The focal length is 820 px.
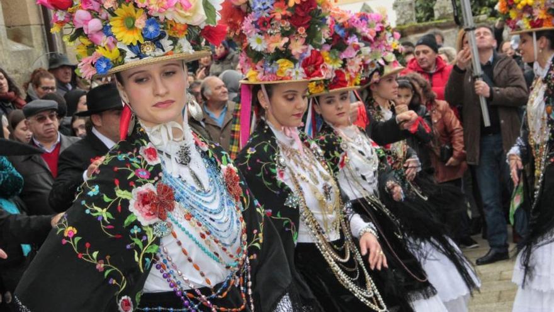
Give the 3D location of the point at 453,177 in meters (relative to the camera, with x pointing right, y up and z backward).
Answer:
(1.97, -0.24, -9.19)

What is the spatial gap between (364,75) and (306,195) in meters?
2.37

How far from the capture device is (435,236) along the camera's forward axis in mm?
6109

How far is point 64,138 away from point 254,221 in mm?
3554

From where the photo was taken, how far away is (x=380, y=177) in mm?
6191

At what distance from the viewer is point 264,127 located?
5.12 m

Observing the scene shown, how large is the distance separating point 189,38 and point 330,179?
189 centimetres

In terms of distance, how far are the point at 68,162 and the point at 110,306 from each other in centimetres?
224

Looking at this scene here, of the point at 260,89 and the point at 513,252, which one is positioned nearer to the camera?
the point at 260,89

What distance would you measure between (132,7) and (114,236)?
93 centimetres

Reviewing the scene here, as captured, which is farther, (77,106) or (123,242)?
(77,106)

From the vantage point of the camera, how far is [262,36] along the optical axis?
5148 mm

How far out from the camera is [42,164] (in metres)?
5.86

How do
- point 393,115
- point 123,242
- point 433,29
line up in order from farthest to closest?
1. point 433,29
2. point 393,115
3. point 123,242

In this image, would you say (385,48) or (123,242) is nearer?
(123,242)

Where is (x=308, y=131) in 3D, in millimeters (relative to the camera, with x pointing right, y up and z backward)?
(226, 175, -5852)

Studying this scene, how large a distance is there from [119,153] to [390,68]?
13.9 feet

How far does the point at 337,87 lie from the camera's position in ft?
19.0

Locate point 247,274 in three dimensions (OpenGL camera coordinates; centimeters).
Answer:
(-13, -52, -359)

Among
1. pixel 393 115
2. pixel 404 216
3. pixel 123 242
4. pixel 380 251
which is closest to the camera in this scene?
pixel 123 242

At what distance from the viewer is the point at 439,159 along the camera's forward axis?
30.1 ft

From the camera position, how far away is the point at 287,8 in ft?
16.5

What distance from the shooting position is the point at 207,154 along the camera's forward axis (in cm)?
367
